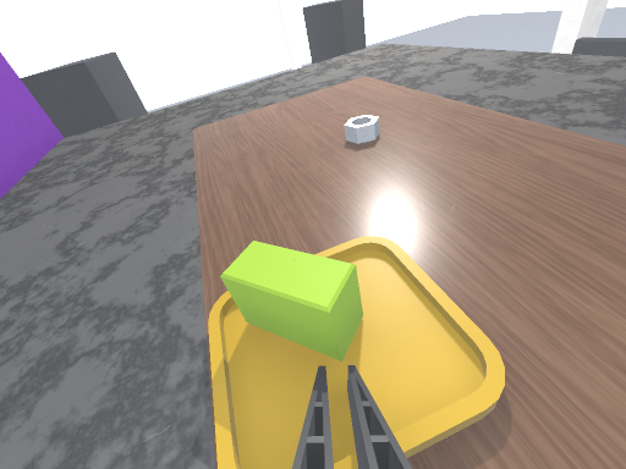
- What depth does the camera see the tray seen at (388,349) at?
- around 15.4 cm
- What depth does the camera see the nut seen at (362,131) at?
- around 35.9 cm
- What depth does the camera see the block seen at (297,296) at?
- around 13.5 cm
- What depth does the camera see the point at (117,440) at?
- around 14.9 cm
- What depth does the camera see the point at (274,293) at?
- around 14.0 cm
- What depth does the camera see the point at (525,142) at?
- around 29.3 cm
